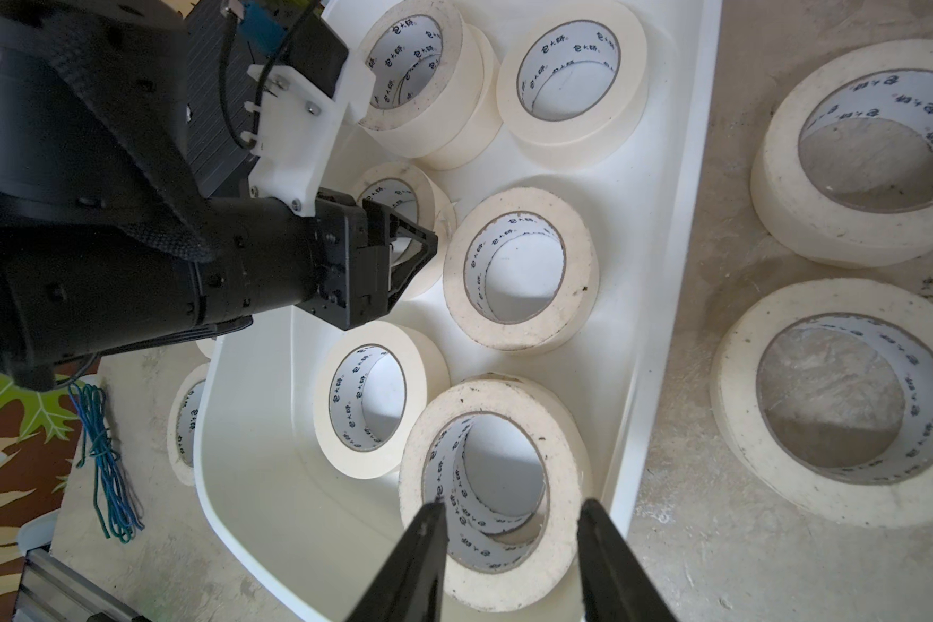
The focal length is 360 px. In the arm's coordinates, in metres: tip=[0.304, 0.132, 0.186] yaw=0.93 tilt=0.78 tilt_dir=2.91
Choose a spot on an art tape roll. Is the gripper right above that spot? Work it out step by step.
Art tape roll: pixel (840, 235)
Where the gripper would land: (580, 468)
Gap right in the image ≈ 0.141 m
Gap up in the image ≈ 0.115 m
Image right, in the arm's axes = (cos(yaw), sin(yaw)) = (cos(0.93), sin(0.93)) = (0.598, 0.802)
Image up, in the arm's axes = (-sin(yaw), cos(yaw)) = (-0.802, 0.598)
Move = gap right × image right + gap up × image up = 0.141 × (0.598, 0.802) + 0.115 × (-0.802, 0.598) = (-0.008, 0.182) m
Goal = tip + move = (0.304, 0.132) + (-0.008, 0.182) = (0.296, 0.314) m
Length of the move = √((-0.008)² + 0.182²) = 0.182 m
Lined up (within 0.02 m)? 0.182 ≥ 0.02, so no
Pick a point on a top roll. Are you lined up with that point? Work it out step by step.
Top roll: pixel (589, 36)
Where the gripper would land: (580, 468)
Gap right in the image ≈ 0.014 m
Gap up in the image ≈ 0.300 m
Image right, in the arm's axes = (cos(yaw), sin(yaw)) = (cos(0.93), sin(0.93)) = (0.598, 0.802)
Image up, in the arm's axes = (-sin(yaw), cos(yaw)) = (-0.802, 0.598)
Move = gap right × image right + gap up × image up = 0.014 × (0.598, 0.802) + 0.300 × (-0.802, 0.598) = (-0.232, 0.191) m
Goal = tip + move = (0.304, 0.132) + (-0.232, 0.191) = (0.072, 0.323) m
Length of the move = √((-0.232)² + 0.191²) = 0.301 m
Lined up (within 0.02 m)? 0.301 ≥ 0.02, so no
